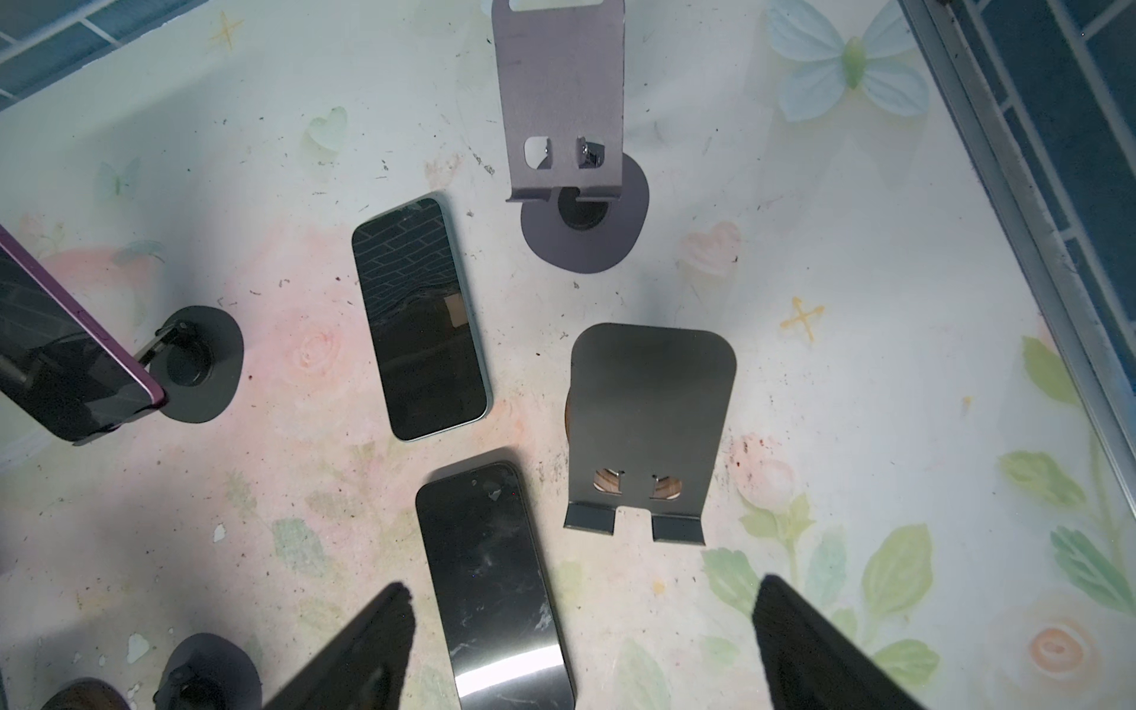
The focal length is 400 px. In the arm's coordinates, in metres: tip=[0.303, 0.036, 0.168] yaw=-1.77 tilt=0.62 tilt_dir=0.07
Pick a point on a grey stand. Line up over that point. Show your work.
Grey stand: pixel (652, 378)
Where the gripper would land: (614, 506)
Gap right in the image ~ 0.020 m
Gap up in the image ~ 0.056 m
Image right, in the arm's axes = (cos(yaw), sin(yaw)) = (cos(-1.77), sin(-1.77)) = (-0.198, -0.980)
Image up, in the arm's axes = (-sin(yaw), cos(yaw)) = (0.980, -0.198)
Move = gap right * image right + gap up * image up = 0.020 * (-0.198, -0.980) + 0.056 * (0.980, -0.198) = (0.051, -0.031) m
Target = tip + move = (0.303, 0.036) + (0.051, -0.031) = (0.354, 0.005) m
Length of the move = sqrt(0.051**2 + (-0.031)**2) = 0.060 m
Lined up before moving (within 0.02 m)? 0.060 >= 0.02, so no
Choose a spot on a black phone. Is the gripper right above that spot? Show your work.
Black phone: pixel (494, 604)
Where the gripper would land: (614, 506)
Gap right in the image ~ -0.077 m
Gap up in the image ~ -0.063 m
Image right, in the arm's axes = (cos(yaw), sin(yaw)) = (cos(-1.77), sin(-1.77)) = (-0.198, -0.980)
Image up, in the arm's axes = (-sin(yaw), cos(yaw)) = (0.980, -0.198)
Move = gap right * image right + gap up * image up = -0.077 * (-0.198, -0.980) + (-0.063) * (0.980, -0.198) = (-0.046, 0.088) m
Target = tip + move = (0.303, 0.036) + (-0.046, 0.088) = (0.257, 0.124) m
Length of the move = sqrt((-0.046)**2 + 0.088**2) = 0.099 m
Lined up (within 0.02 m)? 0.099 >= 0.02, so no
